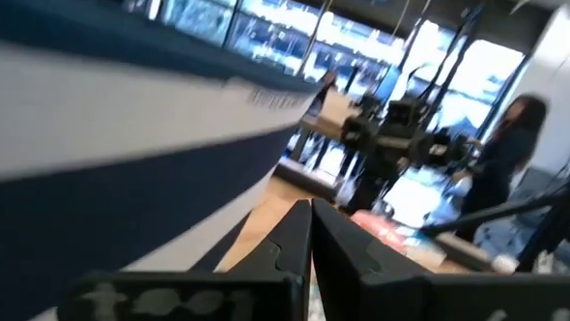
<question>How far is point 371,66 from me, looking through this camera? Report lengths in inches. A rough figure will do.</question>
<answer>Roughly 154 in.</answer>
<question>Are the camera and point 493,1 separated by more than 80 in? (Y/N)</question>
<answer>Y.</answer>
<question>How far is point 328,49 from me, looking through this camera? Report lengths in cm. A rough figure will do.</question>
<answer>Roughly 406 cm.</answer>
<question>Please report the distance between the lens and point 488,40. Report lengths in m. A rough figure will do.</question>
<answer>Roughly 3.74 m.</answer>
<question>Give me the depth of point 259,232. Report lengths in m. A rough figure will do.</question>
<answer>Roughly 0.53 m.</answer>
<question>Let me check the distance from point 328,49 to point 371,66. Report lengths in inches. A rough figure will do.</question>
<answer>Roughly 23 in.</answer>
